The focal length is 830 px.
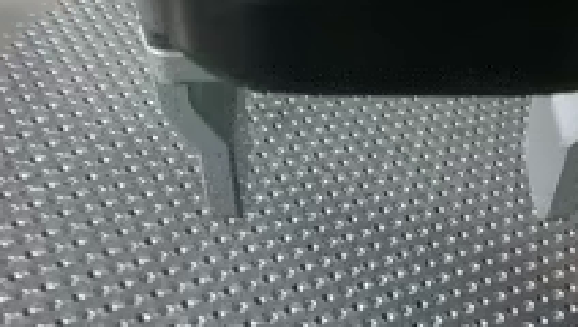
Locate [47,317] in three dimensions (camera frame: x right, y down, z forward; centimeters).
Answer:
(-13.7, 8.8, 48.2)

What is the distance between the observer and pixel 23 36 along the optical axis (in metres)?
0.693

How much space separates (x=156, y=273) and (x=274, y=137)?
0.564 ft

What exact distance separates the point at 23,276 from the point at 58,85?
0.196 metres

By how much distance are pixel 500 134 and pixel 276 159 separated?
0.209m

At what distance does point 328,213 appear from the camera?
0.591 meters

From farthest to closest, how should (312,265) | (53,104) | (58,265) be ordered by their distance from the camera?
(53,104) → (312,265) → (58,265)

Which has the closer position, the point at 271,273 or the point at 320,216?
the point at 271,273

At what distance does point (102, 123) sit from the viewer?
624mm

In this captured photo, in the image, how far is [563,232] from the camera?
0.619 metres

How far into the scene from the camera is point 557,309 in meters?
0.555

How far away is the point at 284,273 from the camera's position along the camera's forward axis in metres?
0.540

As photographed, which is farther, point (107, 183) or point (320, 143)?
point (320, 143)

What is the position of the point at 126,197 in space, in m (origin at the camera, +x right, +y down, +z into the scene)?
(-0.110, 0.023, 0.569)

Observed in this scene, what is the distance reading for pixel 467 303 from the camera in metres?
0.546

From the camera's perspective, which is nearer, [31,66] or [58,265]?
[58,265]

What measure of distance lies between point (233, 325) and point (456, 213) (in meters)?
0.206

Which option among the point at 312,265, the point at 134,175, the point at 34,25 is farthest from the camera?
the point at 34,25

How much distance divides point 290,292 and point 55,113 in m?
0.232

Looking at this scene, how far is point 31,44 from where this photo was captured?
0.686 m

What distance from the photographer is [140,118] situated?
0.637 metres

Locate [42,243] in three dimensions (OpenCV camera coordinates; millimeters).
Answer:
(-153, 50, 524)
